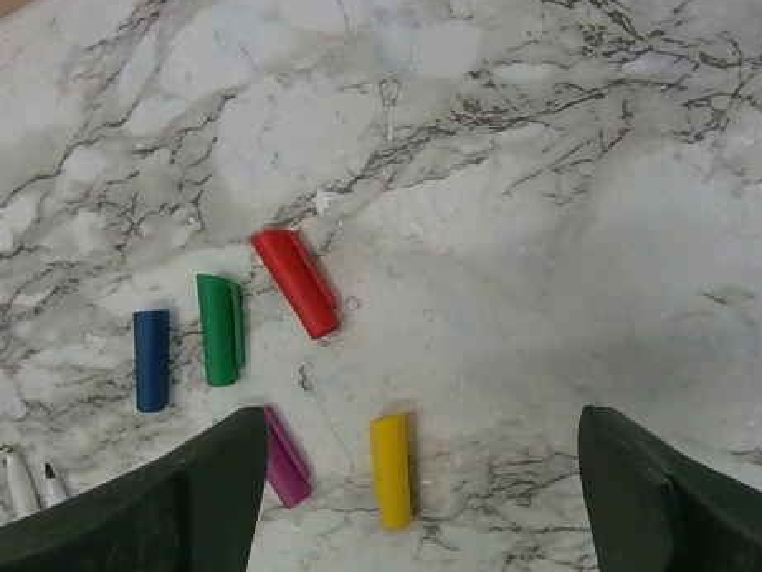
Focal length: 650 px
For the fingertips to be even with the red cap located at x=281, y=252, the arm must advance 86 mm.
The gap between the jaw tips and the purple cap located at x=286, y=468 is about 113 mm.
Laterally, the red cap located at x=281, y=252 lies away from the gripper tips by 51 mm left.
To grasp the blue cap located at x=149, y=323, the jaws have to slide left.
